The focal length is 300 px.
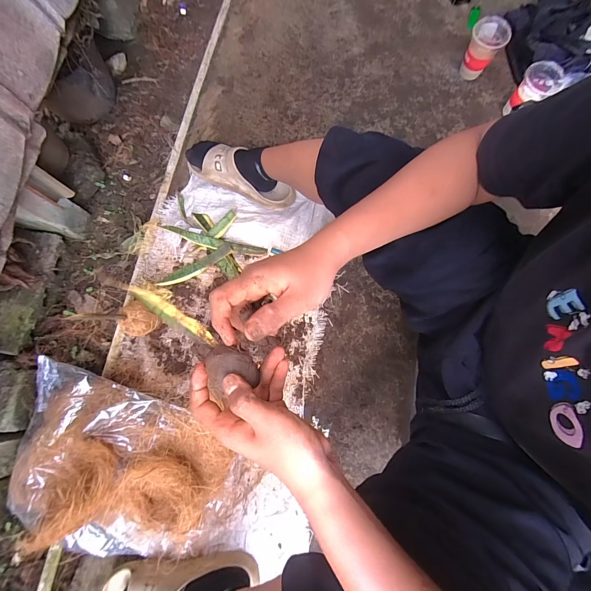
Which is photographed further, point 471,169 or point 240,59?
point 240,59

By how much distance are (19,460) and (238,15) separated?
1.28m

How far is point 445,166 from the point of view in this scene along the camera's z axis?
1.098 feet

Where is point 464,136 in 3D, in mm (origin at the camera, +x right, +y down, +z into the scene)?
(194, -182, 344)

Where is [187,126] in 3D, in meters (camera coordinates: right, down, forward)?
(-0.304, -0.476, 0.847)

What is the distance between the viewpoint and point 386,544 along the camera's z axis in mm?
241

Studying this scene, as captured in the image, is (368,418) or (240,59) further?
(240,59)

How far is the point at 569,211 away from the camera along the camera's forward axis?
0.880ft

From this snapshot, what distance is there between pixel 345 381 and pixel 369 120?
2.350 feet

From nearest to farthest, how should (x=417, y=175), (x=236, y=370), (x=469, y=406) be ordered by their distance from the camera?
(x=236, y=370), (x=417, y=175), (x=469, y=406)

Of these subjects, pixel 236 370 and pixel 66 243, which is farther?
pixel 66 243

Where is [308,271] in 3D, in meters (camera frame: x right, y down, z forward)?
(0.012, -0.022, 0.277)

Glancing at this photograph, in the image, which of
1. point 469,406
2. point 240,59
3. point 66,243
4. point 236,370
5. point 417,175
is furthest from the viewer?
point 240,59

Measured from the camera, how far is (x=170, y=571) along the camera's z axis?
1.819ft

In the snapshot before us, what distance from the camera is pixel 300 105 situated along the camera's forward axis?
0.86 metres

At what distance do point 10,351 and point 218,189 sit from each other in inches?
23.66

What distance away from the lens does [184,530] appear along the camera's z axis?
54.9 centimetres

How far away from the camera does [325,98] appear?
0.87m

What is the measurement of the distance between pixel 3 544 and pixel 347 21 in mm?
1606

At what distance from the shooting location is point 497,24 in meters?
0.79

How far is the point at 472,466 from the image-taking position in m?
0.36

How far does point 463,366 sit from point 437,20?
112.7 centimetres

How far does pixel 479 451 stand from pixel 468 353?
121 mm
